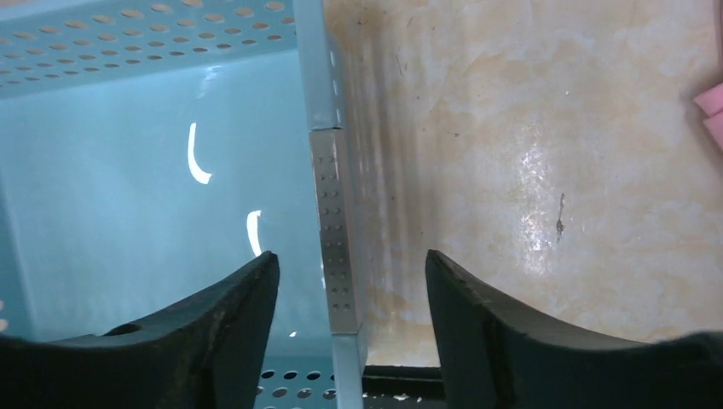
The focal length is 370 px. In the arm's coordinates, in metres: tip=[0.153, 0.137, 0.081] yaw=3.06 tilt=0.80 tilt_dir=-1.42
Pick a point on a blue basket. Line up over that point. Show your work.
Blue basket: pixel (171, 95)
Where the gripper would land: (351, 257)
Gap right in the picture ≈ -0.136 m
Gap up in the picture ≈ 0.083 m
Picture right, in the arm's axes = (cos(yaw), sin(yaw)) = (cos(3.06), sin(3.06)) = (-0.997, 0.082)
Picture up, in the arm's axes = (-sin(yaw), cos(yaw)) = (-0.082, -0.997)
Move = gap right × picture right + gap up × picture up = -0.136 × (-0.997, 0.082) + 0.083 × (-0.082, -0.997) = (0.129, -0.094) m
New position = tip + move = (0.153, 0.137) + (0.129, -0.094) = (0.282, 0.043) m
Length of the move = √(0.129² + (-0.094)²) = 0.160 m
Already lined up (within 0.02 m)? 0.160 ≥ 0.02, so no
